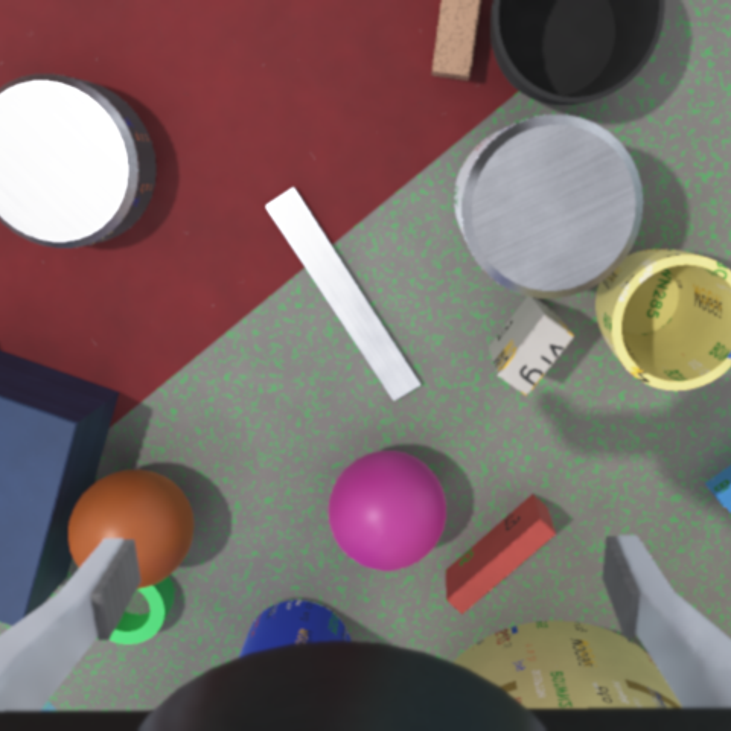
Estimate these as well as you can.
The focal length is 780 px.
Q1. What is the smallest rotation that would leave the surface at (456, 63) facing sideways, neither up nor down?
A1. approx. 90 degrees

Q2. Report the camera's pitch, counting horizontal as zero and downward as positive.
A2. approx. 74 degrees

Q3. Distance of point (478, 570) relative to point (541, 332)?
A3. approx. 14.9 cm

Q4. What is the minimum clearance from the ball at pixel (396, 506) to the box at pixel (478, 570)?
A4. approx. 3.0 cm

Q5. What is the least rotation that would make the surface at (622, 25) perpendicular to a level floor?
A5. approx. 10 degrees

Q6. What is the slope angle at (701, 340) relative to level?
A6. approx. 85 degrees

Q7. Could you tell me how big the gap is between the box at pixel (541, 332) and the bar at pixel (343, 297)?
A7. approx. 4.4 cm

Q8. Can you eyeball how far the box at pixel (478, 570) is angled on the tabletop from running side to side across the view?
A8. approx. 46 degrees

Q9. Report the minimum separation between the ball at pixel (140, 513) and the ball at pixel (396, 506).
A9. approx. 7.9 cm

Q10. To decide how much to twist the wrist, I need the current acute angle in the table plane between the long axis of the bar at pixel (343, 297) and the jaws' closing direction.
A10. approx. 58 degrees

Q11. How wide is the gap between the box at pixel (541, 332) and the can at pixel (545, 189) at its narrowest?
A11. approx. 1.6 cm

